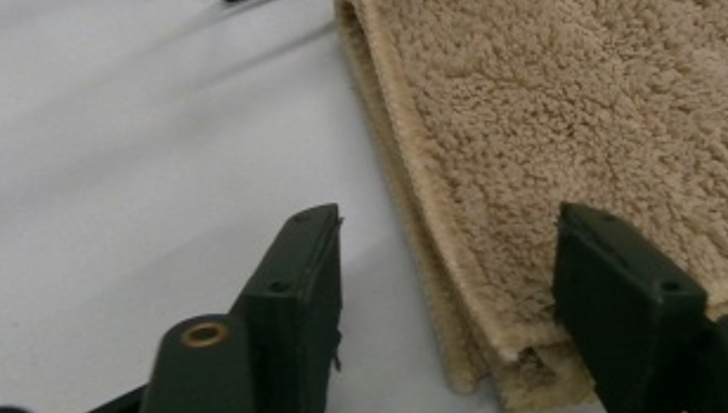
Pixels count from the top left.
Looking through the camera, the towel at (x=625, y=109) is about 132 millimeters away.
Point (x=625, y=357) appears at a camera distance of 71 millimeters.
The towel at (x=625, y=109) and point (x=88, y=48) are 150 millimeters apart.
